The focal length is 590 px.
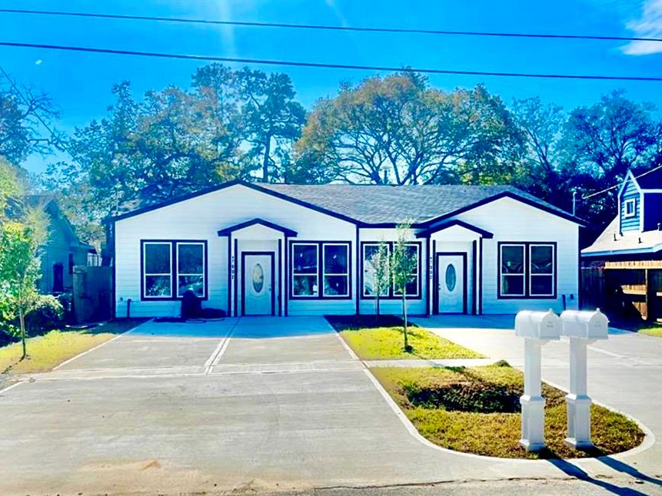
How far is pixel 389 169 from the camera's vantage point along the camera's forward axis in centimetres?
4104

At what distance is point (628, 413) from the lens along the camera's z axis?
23.1ft

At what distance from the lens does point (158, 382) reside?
907cm

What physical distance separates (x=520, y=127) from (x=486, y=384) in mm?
40156

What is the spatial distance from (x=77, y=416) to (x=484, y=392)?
5.38 metres

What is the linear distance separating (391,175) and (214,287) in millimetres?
24065

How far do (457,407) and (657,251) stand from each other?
1778 centimetres

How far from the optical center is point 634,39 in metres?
10.9

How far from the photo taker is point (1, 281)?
38.1ft

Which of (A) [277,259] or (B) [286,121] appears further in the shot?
(B) [286,121]

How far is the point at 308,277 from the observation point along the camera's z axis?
19.9 metres

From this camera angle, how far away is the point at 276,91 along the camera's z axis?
1769 inches

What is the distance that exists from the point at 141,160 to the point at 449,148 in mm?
19642

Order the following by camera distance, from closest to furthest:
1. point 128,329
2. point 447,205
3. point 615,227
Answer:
point 128,329
point 447,205
point 615,227

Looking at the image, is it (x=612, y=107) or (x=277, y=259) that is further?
(x=612, y=107)

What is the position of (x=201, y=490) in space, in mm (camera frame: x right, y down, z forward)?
(-1060, 1979, 4834)

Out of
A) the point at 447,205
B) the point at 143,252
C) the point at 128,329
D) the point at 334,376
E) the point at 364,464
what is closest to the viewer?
the point at 364,464

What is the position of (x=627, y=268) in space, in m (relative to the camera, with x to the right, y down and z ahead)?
(9.42, 0.65, 18.88)

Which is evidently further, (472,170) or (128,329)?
(472,170)

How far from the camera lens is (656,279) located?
57.4ft

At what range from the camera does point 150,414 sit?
7.16m

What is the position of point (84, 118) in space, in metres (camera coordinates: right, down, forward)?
(-15.36, -8.06, 36.84)

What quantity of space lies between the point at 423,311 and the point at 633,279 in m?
6.63
